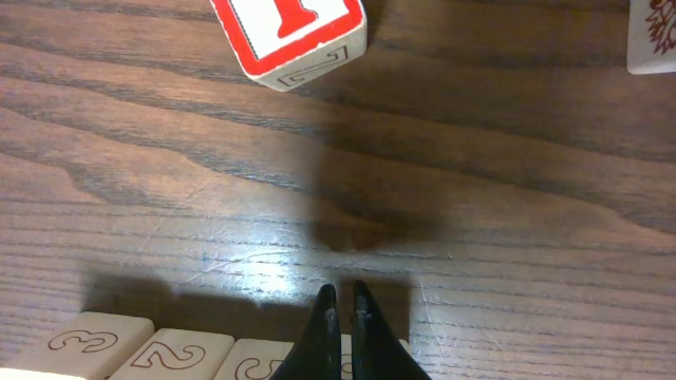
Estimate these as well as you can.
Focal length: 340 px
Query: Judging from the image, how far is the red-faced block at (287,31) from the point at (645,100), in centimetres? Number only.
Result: 10.3
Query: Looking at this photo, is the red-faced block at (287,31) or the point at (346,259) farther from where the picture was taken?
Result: point at (346,259)
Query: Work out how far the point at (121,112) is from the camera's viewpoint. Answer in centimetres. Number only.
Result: 11.2
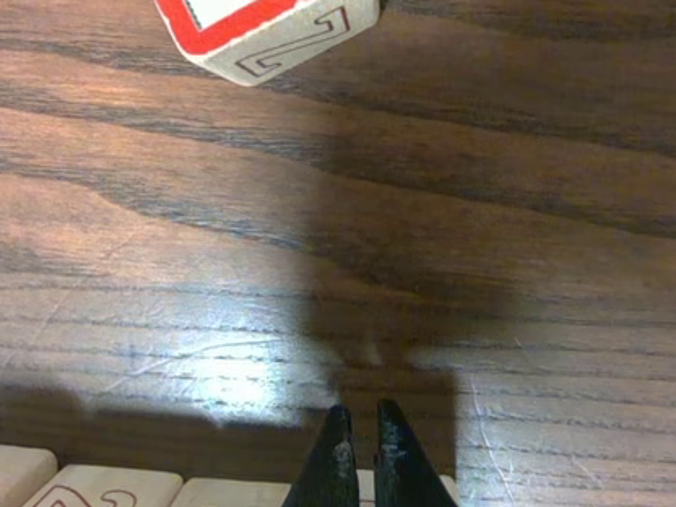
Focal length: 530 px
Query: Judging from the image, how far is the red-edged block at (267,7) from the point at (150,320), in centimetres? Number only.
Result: 7.1
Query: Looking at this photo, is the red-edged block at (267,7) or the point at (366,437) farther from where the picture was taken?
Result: point at (366,437)
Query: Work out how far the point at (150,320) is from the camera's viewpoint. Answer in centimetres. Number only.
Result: 11.4
